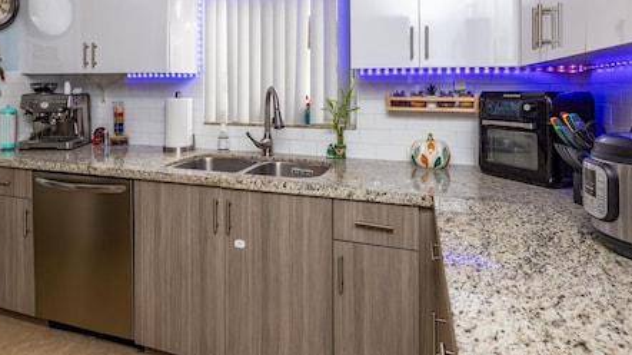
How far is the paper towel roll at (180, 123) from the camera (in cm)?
272.3
